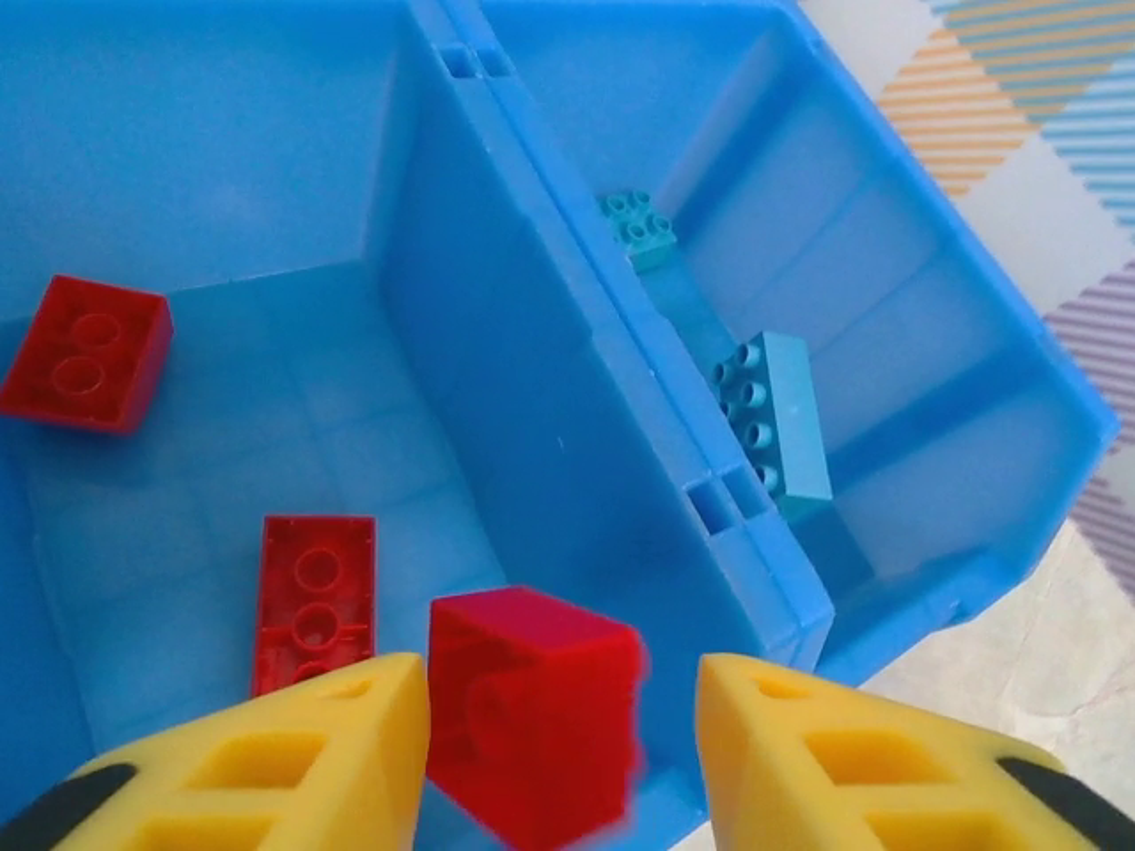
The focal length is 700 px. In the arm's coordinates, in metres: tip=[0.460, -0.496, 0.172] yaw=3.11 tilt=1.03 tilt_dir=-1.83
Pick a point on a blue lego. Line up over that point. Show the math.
Blue lego: pixel (644, 231)
Where the gripper would land: (563, 691)
Error right in the picture ≈ 0.082 m
Error up in the picture ≈ 0.218 m
Picture right, in the arm's axes = (cos(yaw), sin(yaw)) = (cos(3.11), sin(3.11)) = (-1.000, 0.032)
Picture up, in the arm's axes = (-sin(yaw), cos(yaw)) = (-0.032, -1.000)
Move = error right · picture right + error up · picture up = 0.082 · (-1.000, 0.032) + 0.218 · (-0.032, -1.000) = (-0.089, -0.215) m
Target = tip + move = (0.460, -0.496) + (-0.089, -0.215) = (0.371, -0.711) m
Length of the move = √((-0.089)² + (-0.215)²) = 0.233 m
Lined up before the move (within 0.02 m)? 0.233 ≥ 0.02, so no
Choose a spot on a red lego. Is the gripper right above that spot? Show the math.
Red lego: pixel (96, 344)
Where the gripper would land: (563, 691)
Error right in the picture ≈ -0.106 m
Error up in the picture ≈ 0.112 m
Picture right, in the arm's axes = (cos(yaw), sin(yaw)) = (cos(3.11), sin(3.11)) = (-1.000, 0.032)
Picture up, in the arm's axes = (-sin(yaw), cos(yaw)) = (-0.032, -1.000)
Move = error right · picture right + error up · picture up = -0.106 · (-1.000, 0.032) + 0.112 · (-0.032, -1.000) = (0.102, -0.115) m
Target = tip + move = (0.460, -0.496) + (0.102, -0.115) = (0.562, -0.611) m
Length of the move = √(0.102² + (-0.115)²) = 0.154 m
Lined up (within 0.02 m)? 0.154 ≥ 0.02, so no
